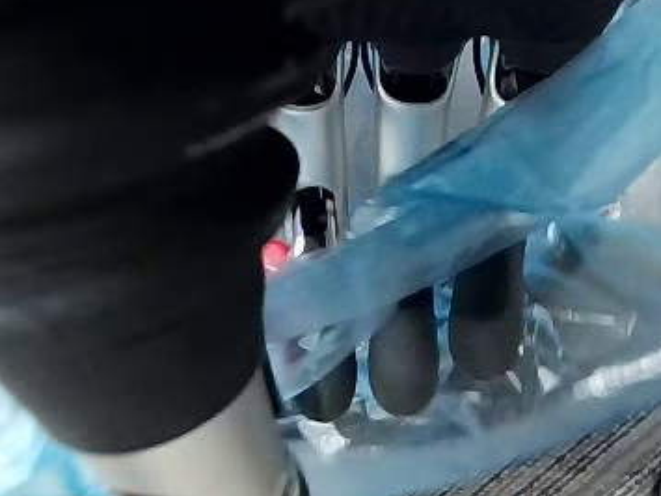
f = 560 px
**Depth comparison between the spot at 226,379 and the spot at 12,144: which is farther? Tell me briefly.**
The spot at 226,379 lies farther out.

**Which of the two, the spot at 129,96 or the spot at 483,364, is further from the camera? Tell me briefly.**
The spot at 483,364, by depth.

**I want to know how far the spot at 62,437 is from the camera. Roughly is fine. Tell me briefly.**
The camera is 3 inches from the spot at 62,437.

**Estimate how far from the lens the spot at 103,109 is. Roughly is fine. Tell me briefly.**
That's 2 inches.

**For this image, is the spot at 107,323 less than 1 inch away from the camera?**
no

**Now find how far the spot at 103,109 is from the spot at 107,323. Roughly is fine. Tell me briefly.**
About 1 inch, straight-line.

